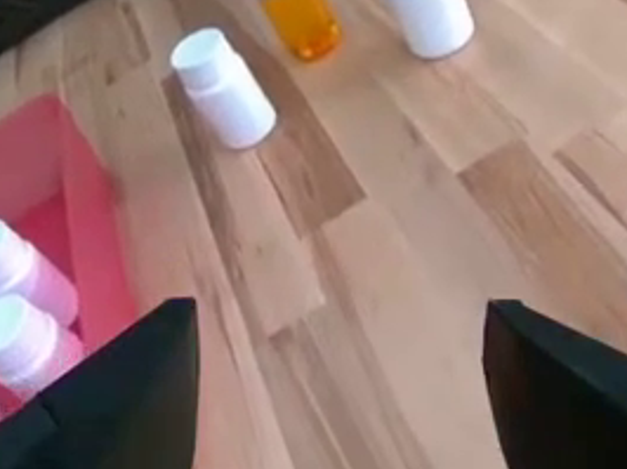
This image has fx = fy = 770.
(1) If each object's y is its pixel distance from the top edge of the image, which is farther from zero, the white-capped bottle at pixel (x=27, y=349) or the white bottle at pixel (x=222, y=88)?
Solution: the white-capped bottle
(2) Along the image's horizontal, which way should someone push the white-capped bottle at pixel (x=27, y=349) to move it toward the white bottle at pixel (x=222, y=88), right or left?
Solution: right
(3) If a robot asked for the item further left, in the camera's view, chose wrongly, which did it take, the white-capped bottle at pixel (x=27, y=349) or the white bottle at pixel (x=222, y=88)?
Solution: the white bottle
